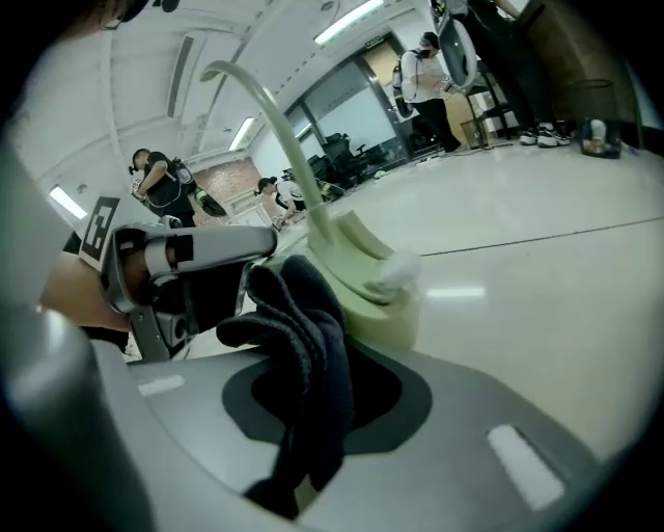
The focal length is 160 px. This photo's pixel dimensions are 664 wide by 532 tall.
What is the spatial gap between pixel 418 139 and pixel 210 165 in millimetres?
4960

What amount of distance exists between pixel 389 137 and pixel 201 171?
4582mm

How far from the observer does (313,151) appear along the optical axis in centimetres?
344.5

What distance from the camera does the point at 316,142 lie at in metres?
3.284

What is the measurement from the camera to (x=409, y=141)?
2.409 meters

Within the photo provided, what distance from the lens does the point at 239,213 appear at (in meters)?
3.408

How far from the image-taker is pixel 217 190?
3384 mm

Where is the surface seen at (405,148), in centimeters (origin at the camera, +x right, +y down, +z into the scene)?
(139.0, -215.8, 249.0)

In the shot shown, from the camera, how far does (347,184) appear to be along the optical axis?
339.1 cm

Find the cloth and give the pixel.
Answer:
[304, 349]

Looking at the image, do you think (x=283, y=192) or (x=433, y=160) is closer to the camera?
(x=433, y=160)

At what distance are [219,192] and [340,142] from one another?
10.817 feet

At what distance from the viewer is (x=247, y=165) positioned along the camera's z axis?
13.108 feet

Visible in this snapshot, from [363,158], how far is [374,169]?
0.937 meters

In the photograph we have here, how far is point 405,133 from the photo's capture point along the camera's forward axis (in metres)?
2.349

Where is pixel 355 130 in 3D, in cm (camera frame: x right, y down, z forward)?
(47.3, -274.9, 275.4)
